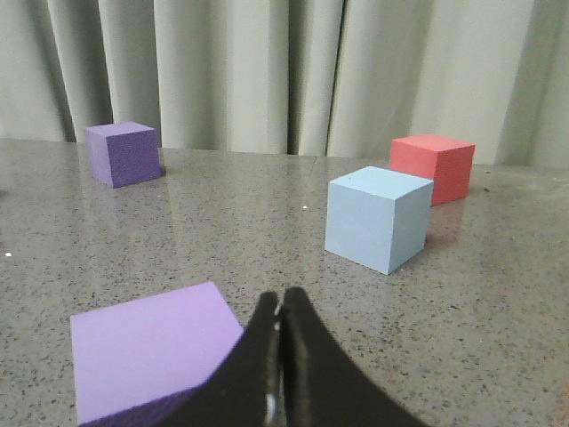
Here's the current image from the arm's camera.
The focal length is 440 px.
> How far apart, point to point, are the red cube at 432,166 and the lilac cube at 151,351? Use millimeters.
358 millimeters
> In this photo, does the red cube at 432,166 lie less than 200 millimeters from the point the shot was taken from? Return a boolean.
False
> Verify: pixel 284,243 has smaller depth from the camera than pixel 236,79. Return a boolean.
True
